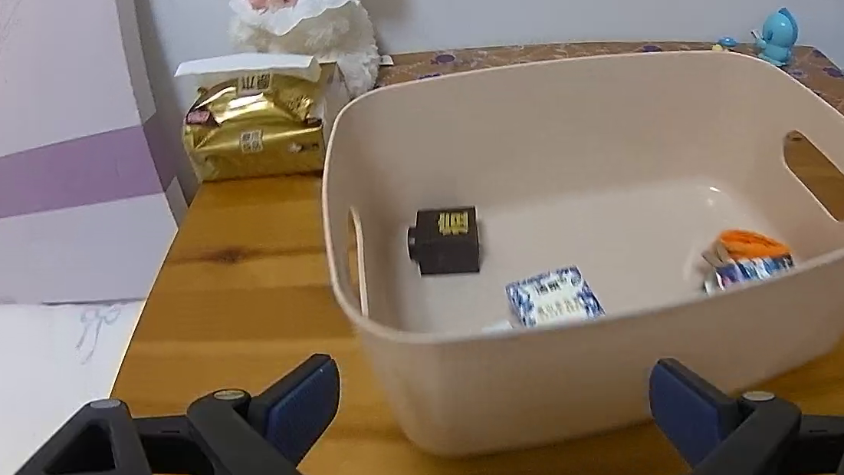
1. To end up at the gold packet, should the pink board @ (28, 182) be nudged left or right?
right
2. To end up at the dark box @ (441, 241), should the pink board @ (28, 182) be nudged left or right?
right
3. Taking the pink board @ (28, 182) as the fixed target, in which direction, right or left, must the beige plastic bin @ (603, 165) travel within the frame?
left
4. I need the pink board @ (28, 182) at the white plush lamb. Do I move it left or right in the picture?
right
